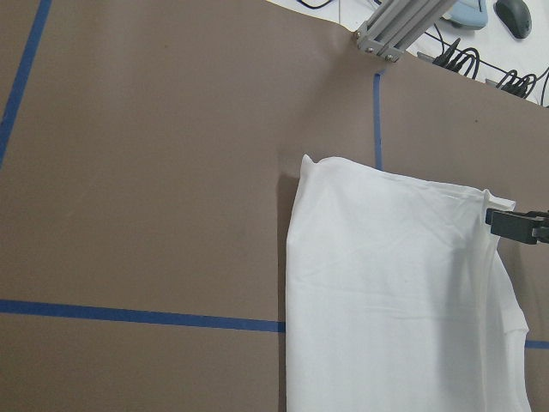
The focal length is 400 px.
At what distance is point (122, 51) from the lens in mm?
410

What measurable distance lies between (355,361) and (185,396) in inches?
6.75

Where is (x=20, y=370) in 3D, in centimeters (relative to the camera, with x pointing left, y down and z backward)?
(19.3, 12.2, -30.0)

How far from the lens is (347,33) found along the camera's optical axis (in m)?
0.551

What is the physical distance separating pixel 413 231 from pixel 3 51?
470 millimetres

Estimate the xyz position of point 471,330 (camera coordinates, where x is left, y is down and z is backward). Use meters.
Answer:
(-0.235, 0.146, -0.478)

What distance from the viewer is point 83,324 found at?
0.325 m

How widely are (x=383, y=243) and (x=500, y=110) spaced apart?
35.5 centimetres

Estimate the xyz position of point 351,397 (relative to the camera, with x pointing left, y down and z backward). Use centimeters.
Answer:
(-7.5, 18.6, -39.3)

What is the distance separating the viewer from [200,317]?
36.3cm

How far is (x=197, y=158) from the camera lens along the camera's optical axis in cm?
40.8

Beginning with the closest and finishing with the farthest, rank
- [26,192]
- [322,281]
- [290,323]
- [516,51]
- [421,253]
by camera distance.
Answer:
[26,192], [290,323], [322,281], [421,253], [516,51]

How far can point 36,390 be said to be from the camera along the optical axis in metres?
0.300

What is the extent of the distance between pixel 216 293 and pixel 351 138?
10.13 inches

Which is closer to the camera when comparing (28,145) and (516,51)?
(28,145)

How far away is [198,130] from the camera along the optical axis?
1.373ft

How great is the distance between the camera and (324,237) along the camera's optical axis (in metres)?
0.436

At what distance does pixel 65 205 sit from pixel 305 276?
0.774ft

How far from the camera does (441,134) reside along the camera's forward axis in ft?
1.867

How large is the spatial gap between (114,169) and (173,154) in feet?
0.192

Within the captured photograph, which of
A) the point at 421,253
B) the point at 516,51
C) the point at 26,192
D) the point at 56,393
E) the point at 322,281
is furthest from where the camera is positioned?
the point at 516,51

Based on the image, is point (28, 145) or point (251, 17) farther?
point (251, 17)

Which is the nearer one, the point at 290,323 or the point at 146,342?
the point at 146,342
